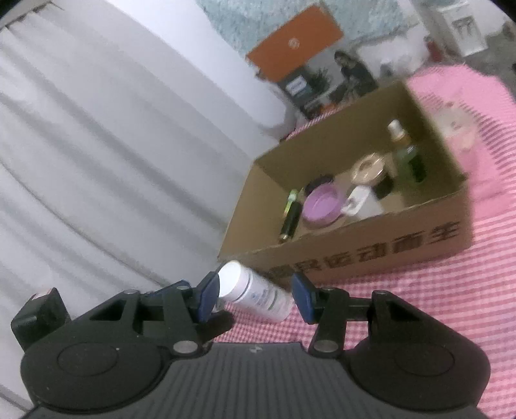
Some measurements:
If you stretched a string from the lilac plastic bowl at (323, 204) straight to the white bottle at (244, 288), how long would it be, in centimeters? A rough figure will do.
Straight line: 20 centimeters.
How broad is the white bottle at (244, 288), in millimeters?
About 47 millimeters, judging by the image.
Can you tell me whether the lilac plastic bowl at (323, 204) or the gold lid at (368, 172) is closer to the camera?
That's the gold lid.
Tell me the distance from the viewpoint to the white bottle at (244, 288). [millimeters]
279 millimeters, roughly.
